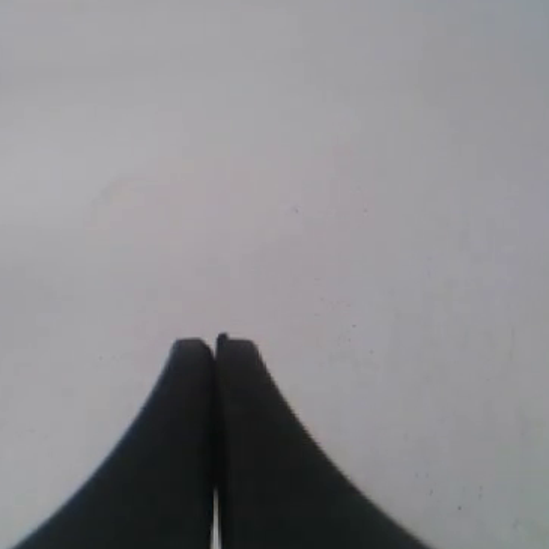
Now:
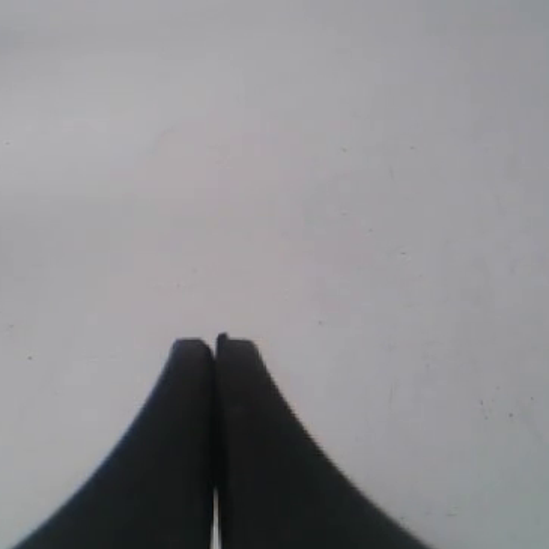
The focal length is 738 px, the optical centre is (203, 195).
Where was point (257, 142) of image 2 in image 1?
[210, 197]
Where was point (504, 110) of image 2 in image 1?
[456, 173]
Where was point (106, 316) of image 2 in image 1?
[43, 390]
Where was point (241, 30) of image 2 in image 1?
[196, 76]
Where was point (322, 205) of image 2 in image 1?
[274, 269]
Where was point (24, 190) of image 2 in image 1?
out of view
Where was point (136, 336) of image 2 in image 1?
[75, 413]
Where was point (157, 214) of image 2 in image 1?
[103, 274]
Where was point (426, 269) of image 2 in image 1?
[378, 343]
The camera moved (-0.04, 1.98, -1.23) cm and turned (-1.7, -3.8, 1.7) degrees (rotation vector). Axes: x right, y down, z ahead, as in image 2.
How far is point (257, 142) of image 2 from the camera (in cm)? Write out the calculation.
In image 1: (210, 197)
Lens distortion: small
Corrected for the turn = (210, 197) rotated by (1.7, 3.8, -1.7) degrees = (259, 174)
Shift in y = 174 − 142 = 32 px
Pixels from centre = 174 − 195 = -21 px
Depth = (focal length × move down − pixels from centre × move ahead) / shift = (738 × 1.98 − (-21) × (-1.23)) / 32 = (1461.24 − 25.83) / 32 = 1435.41 / 32 = 44.9 cm
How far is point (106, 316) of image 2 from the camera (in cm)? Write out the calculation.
In image 1: (43, 390)
Lens distortion: small
Corrected for the turn = (43, 390) rotated by (1.7, 3.8, -1.7) degrees = (100, 368)
Shift in y = 368 − 316 = 52 px
Pixels from centre = 368 − 195 = 173 px
Depth = (focal length × move down − pixels from centre × move ahead) / shift = (738 × 1.98 − 173 × (-1.23)) / 52 = (1461.24 − (-212.79)) / 52 = 1674.03 / 52 = 32.2 cm
